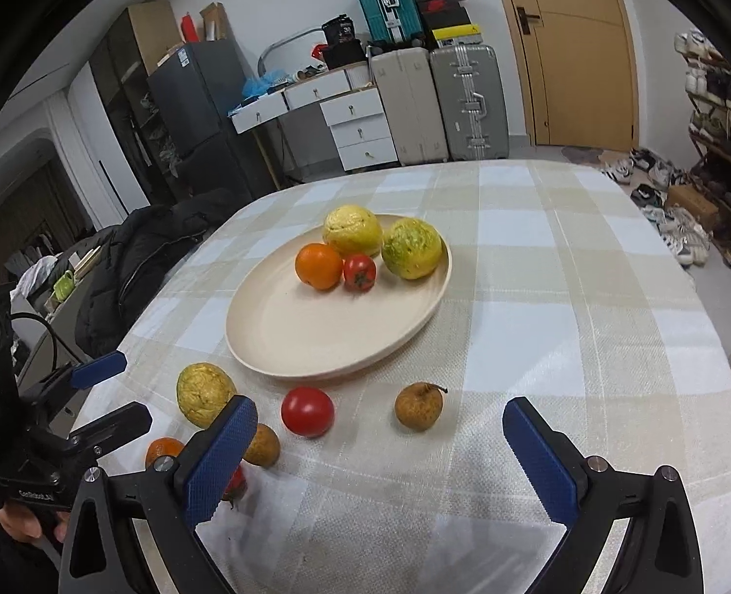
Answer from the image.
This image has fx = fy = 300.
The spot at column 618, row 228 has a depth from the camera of 22.4cm.
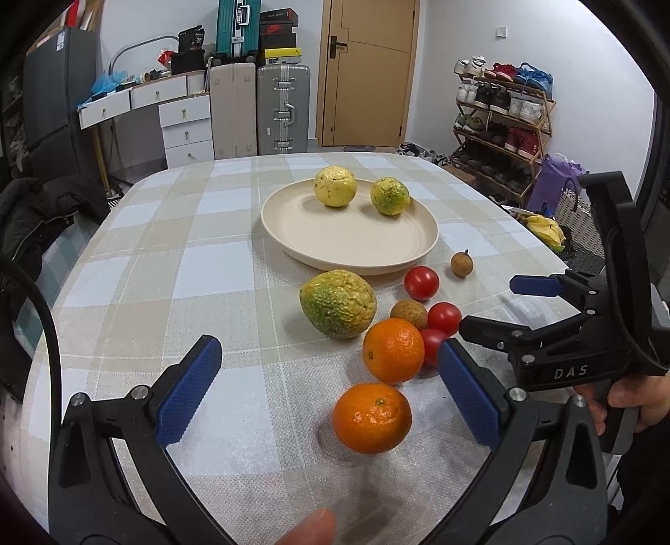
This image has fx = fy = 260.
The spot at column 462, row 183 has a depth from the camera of 48.8cm.
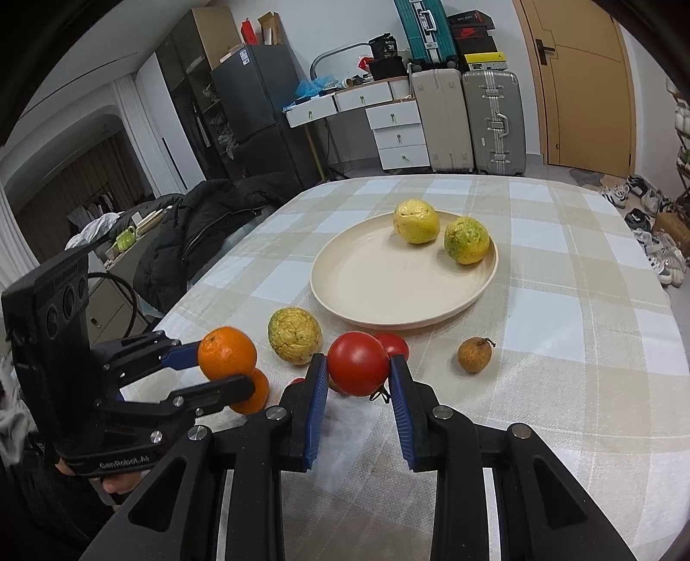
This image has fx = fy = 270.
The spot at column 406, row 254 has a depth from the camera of 29.9cm.
